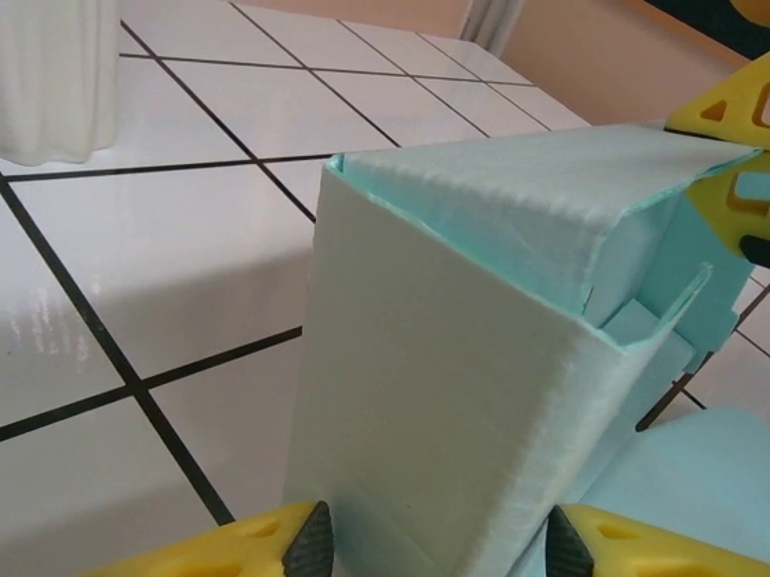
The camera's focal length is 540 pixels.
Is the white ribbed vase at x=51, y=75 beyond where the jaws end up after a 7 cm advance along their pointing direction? yes
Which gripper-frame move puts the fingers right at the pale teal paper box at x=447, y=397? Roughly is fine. To get to the pale teal paper box at x=447, y=397: 0 cm right, 3 cm up and 1 cm back.
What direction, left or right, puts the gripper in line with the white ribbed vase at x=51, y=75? Left.
